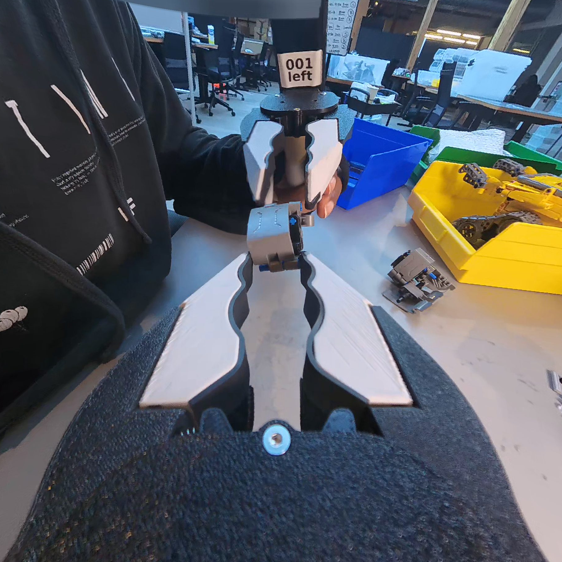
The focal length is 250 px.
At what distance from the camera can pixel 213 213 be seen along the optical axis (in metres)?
0.372

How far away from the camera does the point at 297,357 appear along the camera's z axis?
0.765ft

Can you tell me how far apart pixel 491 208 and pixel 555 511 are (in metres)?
0.454

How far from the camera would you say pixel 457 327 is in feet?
0.945

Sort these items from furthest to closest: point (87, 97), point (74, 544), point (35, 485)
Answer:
1. point (87, 97)
2. point (35, 485)
3. point (74, 544)

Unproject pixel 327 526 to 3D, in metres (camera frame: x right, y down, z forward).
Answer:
(0.008, 0.040, 0.041)

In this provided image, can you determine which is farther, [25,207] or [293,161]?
[293,161]

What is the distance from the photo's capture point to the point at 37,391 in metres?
0.171

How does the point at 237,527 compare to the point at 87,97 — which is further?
the point at 87,97

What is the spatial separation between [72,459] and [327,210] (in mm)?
244

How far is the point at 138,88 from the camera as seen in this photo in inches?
10.42

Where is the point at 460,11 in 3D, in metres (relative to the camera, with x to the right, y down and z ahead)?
(3.487, -5.234, 4.785)

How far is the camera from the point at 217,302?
0.312 feet

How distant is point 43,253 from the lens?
15.1 cm

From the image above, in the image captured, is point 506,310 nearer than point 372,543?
No

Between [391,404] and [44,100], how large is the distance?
256 mm

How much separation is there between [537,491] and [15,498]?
0.337 meters

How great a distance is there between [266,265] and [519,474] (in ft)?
0.793

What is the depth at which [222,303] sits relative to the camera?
0.095 meters

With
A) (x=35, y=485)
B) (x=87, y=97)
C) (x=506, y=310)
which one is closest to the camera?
(x=35, y=485)

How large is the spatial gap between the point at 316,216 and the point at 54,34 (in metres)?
0.356

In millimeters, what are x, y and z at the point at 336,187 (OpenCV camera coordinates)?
(56, -95, 251)

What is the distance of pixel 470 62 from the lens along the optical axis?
3.037m
